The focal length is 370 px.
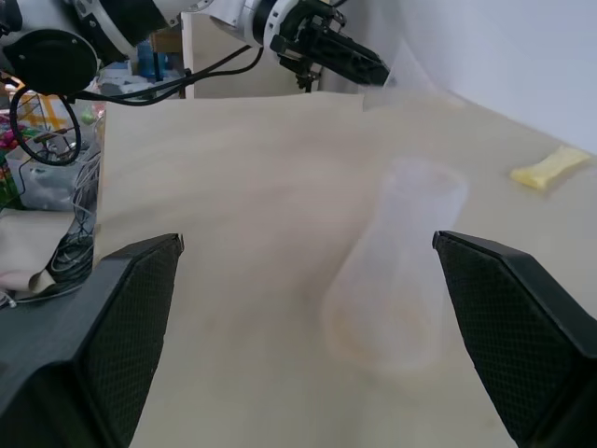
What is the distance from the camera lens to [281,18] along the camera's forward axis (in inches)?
12.47

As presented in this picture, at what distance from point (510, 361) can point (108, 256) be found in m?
0.083

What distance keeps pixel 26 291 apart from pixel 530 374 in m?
1.260

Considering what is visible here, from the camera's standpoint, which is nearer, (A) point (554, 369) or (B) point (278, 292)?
(A) point (554, 369)

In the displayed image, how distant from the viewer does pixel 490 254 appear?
3.04 inches

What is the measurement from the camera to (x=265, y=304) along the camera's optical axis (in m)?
0.296

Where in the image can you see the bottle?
(396, 271)

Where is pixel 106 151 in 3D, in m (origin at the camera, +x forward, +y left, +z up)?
(0.499, 0.255, 0.097)

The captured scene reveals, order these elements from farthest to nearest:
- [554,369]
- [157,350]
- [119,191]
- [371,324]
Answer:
1. [119,191]
2. [371,324]
3. [157,350]
4. [554,369]

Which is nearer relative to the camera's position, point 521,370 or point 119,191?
point 521,370

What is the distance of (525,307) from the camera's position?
0.215 ft

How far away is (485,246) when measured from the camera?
3.19 inches

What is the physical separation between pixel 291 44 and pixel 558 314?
1.049 ft

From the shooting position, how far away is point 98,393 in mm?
58

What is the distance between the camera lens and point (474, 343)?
82 mm

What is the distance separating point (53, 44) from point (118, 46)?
48 millimetres

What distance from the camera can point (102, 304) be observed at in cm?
6.2

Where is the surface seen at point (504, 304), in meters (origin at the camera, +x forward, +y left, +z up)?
(0.071, -0.041, -0.016)
